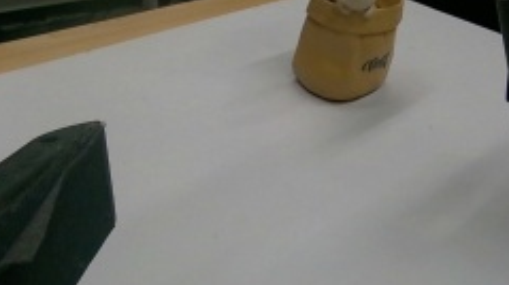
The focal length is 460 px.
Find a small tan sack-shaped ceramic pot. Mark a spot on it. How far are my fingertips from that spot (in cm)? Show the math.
Where the fingertips would meet: pixel (327, 148), depth ~ 11.4 cm
Small tan sack-shaped ceramic pot: pixel (346, 54), depth ~ 35.0 cm
Ahead = object depth - fingertip depth = 35.0 - 11.4 = 23.6 cm
Right of the fingertips ~ 3.4 cm
Down from the fingertips ~ -5.5 cm
Total distance = sqrt(ahead**2 + right**2 + down**2) = sqrt(23.6**2 + 3.4**2 + (-5.5)**2) = 24.5 cm
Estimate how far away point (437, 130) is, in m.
0.354
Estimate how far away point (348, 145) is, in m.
0.329
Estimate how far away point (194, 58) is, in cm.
41.8
